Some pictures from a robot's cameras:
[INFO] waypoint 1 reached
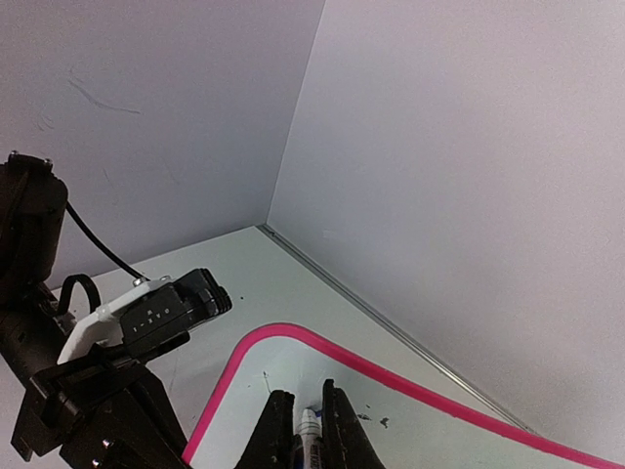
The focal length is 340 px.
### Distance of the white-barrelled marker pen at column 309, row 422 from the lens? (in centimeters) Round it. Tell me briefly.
That's 8 centimetres.

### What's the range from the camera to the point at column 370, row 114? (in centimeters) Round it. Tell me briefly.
Around 53 centimetres.

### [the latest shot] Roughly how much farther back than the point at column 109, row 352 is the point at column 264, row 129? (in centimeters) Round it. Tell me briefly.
46 centimetres.

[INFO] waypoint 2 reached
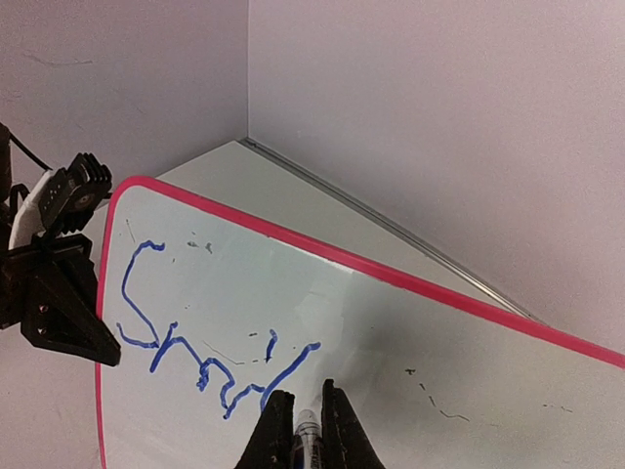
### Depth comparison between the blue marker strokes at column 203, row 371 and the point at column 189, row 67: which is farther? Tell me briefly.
It would be the point at column 189, row 67.

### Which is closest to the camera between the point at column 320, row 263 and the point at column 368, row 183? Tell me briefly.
The point at column 320, row 263 is closest.

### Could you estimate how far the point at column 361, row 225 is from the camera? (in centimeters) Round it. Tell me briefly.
Around 56 centimetres.

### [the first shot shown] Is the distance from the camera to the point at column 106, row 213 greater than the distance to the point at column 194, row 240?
No

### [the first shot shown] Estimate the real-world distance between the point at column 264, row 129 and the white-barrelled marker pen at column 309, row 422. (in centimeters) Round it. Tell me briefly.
Around 60 centimetres.

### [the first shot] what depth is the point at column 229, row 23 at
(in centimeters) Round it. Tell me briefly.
It's 44 centimetres away.

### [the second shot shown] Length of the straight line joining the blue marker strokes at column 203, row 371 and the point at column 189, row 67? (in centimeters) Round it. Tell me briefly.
Around 56 centimetres, point to point.

